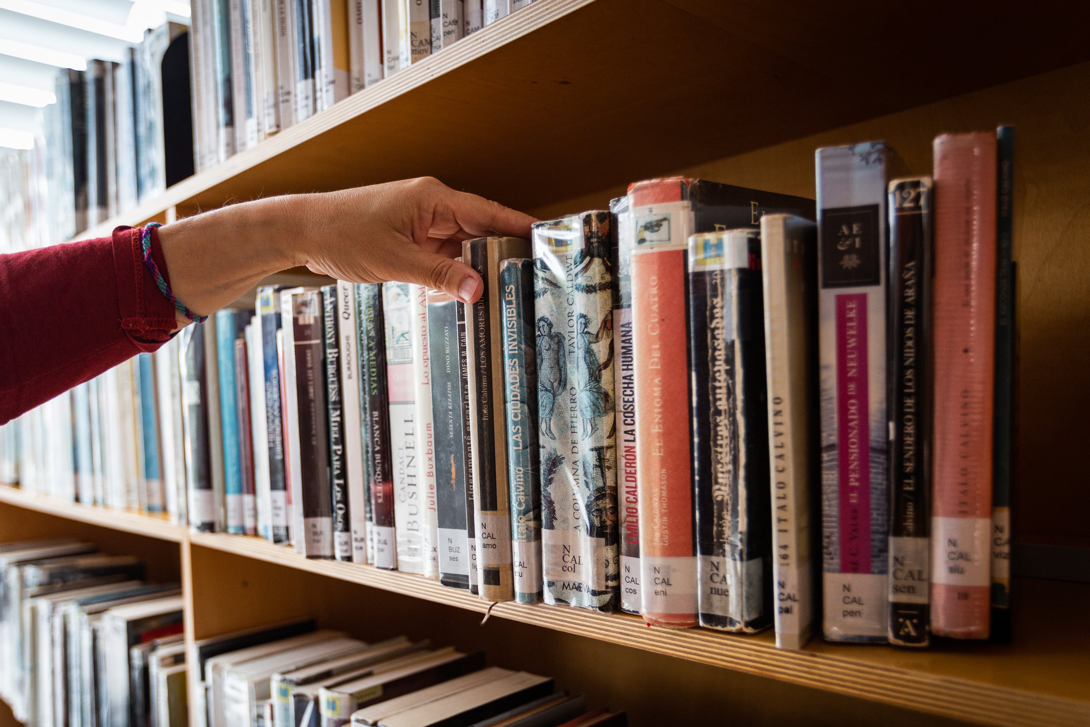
Query: depth from camera for the wooden shelf plank at column 90, row 514
Reply in plain English.
Result: The camera's distance to the wooden shelf plank at column 90, row 514 comes out to 88.7cm.
Query: How much distance separates the camera from the pink book spine at column 963, row 381? Reply in plain English.
Result: From the viewpoint of this photo, the pink book spine at column 963, row 381 is 34.1cm away.
Query: For this image, determine the depth of the hardcover book at column 1004, row 396. Reply in plain English.
Result: From where the picture was taken, the hardcover book at column 1004, row 396 is about 34.4cm away.
Query: Tell me if the dark blue book at column 523, row 425 is nearer to the camera than 80cm.
Result: Yes.
Query: Which is nearer in depth, the spot at column 243, row 70 or the spot at column 583, row 477? Reply in plain English.
Result: In this photo, of the spot at column 243, row 70 and the spot at column 583, row 477, the one closer to the camera is the spot at column 583, row 477.
Query: How far from the wooden shelf plank at column 90, row 514 is the pink book spine at column 963, row 381? Reply in plain English.
Result: The vector from the pink book spine at column 963, row 381 to the wooden shelf plank at column 90, row 514 has a length of 80.1cm.
Query: Need depth of the spot at column 111, row 299 from the camera. Reply in plain English.
Result: The depth of the spot at column 111, row 299 is 61.2cm.
